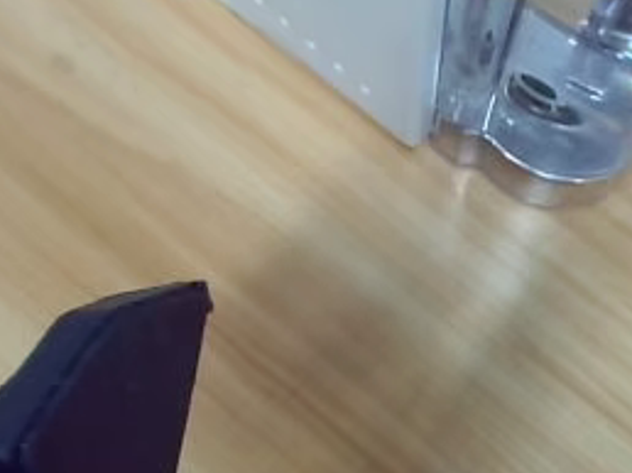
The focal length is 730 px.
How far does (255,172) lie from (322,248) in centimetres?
3.6

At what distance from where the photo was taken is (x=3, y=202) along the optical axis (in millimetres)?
274

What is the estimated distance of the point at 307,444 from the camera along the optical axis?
239 mm

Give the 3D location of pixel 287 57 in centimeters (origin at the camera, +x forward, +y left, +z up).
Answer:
(28.5, 0.9, 6.5)

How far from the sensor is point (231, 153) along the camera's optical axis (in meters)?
0.274

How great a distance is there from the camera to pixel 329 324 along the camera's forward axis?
0.824ft

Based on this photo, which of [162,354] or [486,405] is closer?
[162,354]

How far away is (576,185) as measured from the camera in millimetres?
240

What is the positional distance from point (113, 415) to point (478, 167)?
0.192m

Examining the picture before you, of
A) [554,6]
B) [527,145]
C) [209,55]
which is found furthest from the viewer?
[209,55]

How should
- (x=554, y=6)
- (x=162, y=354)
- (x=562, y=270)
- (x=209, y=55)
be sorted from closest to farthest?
(x=162, y=354)
(x=554, y=6)
(x=562, y=270)
(x=209, y=55)

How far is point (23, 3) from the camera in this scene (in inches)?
11.75

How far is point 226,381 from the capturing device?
24.8 cm

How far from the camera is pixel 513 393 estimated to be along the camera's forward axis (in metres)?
0.238

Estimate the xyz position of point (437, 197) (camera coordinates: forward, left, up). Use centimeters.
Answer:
(26.3, -4.3, 1.4)

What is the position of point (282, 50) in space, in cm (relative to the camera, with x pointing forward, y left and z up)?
(28.3, 1.1, 6.7)

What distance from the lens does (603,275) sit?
0.248 meters

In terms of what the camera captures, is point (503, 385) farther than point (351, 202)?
No

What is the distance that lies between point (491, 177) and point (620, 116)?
0.228ft

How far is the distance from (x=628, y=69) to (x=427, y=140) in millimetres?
101

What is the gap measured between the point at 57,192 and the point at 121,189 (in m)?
0.021

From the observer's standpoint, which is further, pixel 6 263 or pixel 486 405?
pixel 6 263
